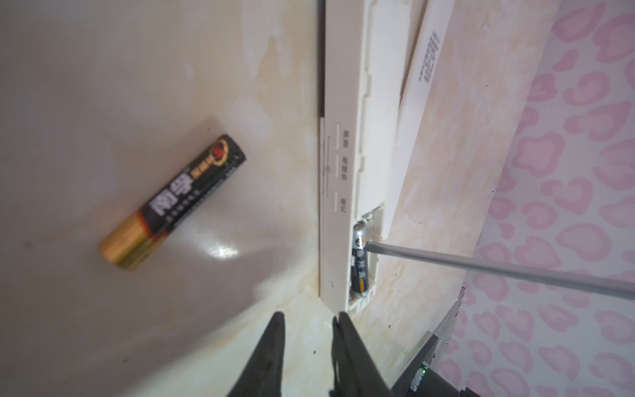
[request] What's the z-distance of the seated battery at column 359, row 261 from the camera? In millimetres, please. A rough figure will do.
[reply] 120 millimetres
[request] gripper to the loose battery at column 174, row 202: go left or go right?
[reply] left
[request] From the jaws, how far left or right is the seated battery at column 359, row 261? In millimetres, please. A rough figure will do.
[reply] right by 29 millimetres
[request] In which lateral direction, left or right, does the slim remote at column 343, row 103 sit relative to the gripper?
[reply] right
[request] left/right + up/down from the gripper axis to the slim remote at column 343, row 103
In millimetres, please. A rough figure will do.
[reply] right by 14 millimetres, up by 80 millimetres
